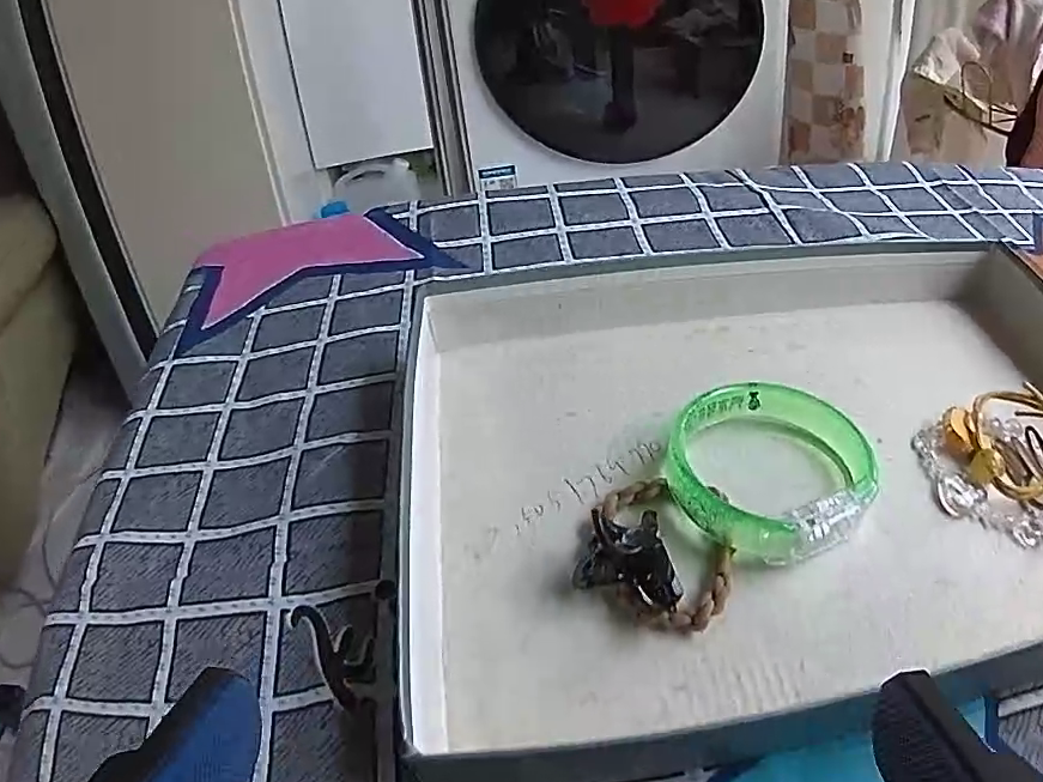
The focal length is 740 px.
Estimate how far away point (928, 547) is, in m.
0.234
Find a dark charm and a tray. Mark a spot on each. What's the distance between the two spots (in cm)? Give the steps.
Dark charm: at (619, 553), depth: about 21.9 cm
Tray: at (546, 386), depth: about 30.8 cm
Offset across the image: about 6.4 cm
Depth offset = 30.8 - 21.9 = 8.9 cm
Total distance = sqrt(offset across the image^2 + depth offset^2) = sqrt(6.4^2 + 8.9^2) = 11.0 cm
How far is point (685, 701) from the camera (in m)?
0.203
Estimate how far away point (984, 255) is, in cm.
32.5
